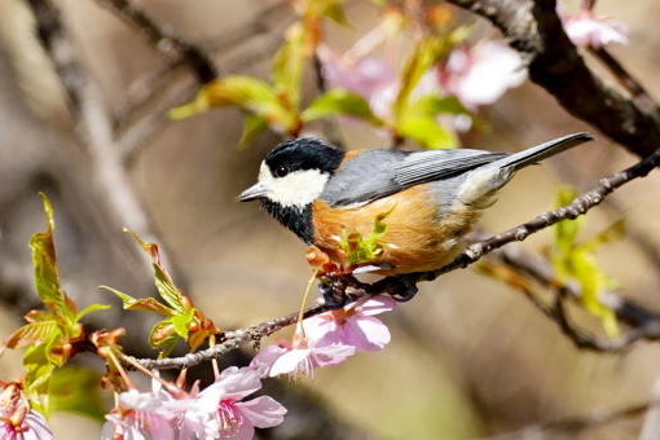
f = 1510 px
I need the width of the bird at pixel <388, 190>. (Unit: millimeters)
53
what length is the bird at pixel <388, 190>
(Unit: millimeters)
131
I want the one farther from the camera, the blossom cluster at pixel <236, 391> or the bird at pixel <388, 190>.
bird
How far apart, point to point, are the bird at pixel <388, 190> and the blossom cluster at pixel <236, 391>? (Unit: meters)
0.131
